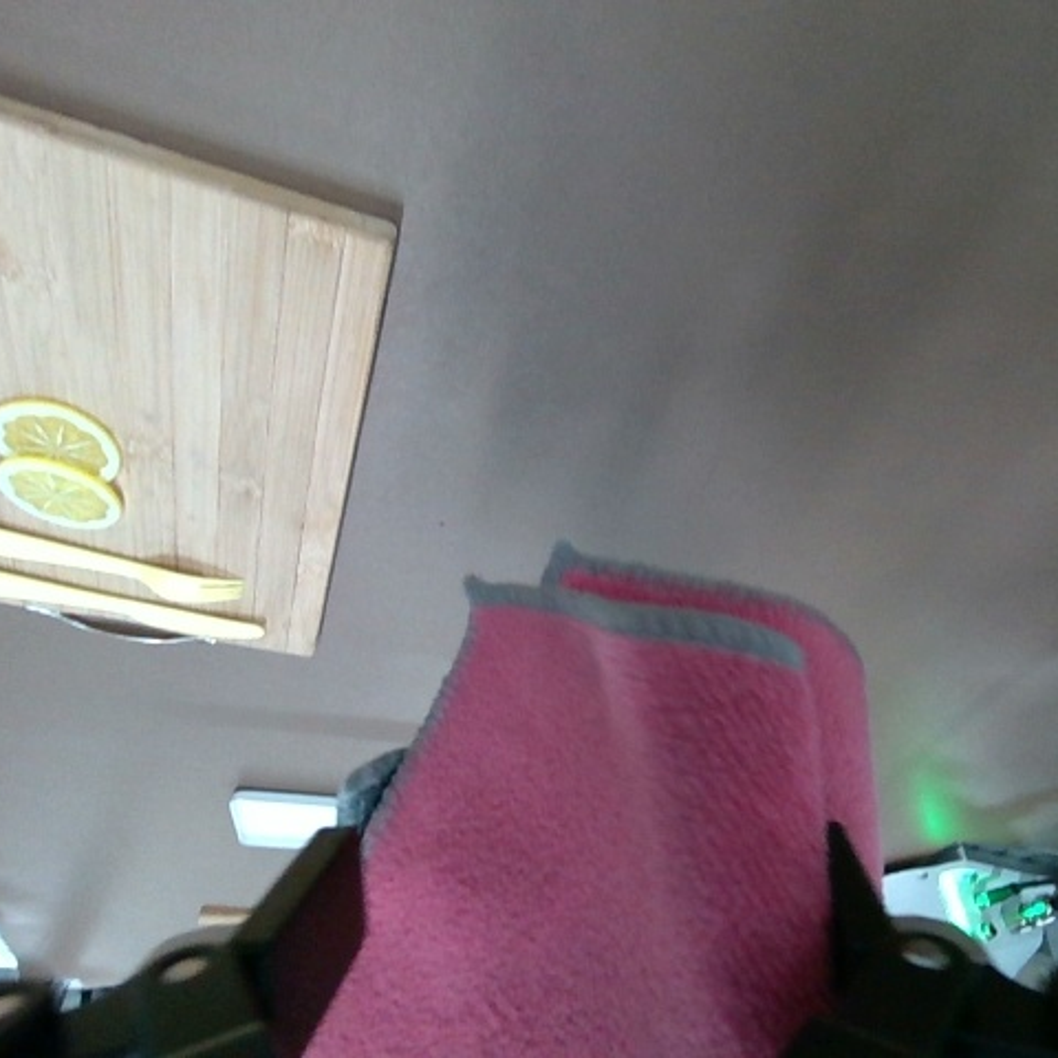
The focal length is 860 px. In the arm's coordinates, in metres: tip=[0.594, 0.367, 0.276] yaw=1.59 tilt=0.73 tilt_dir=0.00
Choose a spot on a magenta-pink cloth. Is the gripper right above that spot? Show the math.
Magenta-pink cloth: pixel (598, 836)
Spot straight below the gripper: (610, 166)
Gap right in the picture ≈ 0.004 m
Gap up in the picture ≈ 0.024 m (as if seen from straight overhead; perspective puts the point's pixel below the landing spot)
Picture right, in the arm's axes = (cos(yaw), sin(yaw)) = (cos(1.59), sin(1.59)) = (-0.019, 1.000)
Picture up, in the arm's axes = (-sin(yaw), cos(yaw)) = (-1.000, -0.019)
Move = gap right × picture right + gap up × picture up = 0.004 × (-0.019, 1.000) + 0.024 × (-1.000, -0.019) = (-0.024, 0.004) m
Goal = tip + move = (0.594, 0.367) + (-0.024, 0.004) = (0.570, 0.371) m
Distance to move = √((-0.024)² + 0.004²) = 0.024 m
Lined up (within 0.02 m)? 0.024 ≥ 0.02, so no
